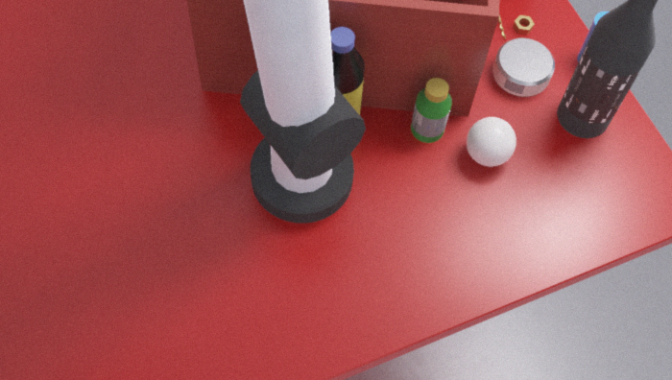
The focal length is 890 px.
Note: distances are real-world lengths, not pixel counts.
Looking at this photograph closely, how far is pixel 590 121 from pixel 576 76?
7.2cm

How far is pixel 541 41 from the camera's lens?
1325 mm

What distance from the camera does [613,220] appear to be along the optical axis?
1.186 metres

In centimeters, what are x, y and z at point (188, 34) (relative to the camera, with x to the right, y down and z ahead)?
(-21.6, -22.9, 130.7)

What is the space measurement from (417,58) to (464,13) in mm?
105

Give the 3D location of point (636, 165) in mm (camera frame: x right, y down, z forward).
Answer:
(419, -34, 1229)

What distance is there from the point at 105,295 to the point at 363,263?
0.327 m

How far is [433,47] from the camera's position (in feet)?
3.696

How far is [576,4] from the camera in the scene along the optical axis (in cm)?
257.2

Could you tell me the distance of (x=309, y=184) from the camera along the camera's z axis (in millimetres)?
1133

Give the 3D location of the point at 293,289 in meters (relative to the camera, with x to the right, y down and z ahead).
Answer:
(-0.054, 0.126, 1.122)

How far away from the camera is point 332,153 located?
105.3 centimetres

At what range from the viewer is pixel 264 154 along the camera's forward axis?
46.24 inches

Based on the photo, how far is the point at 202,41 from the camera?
45.70 inches

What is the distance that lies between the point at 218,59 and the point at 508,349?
1.176 metres

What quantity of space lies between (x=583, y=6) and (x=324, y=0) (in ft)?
6.271

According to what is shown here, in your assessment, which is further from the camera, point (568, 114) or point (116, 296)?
point (568, 114)

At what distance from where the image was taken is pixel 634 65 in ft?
3.602

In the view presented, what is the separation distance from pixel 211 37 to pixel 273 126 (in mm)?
199
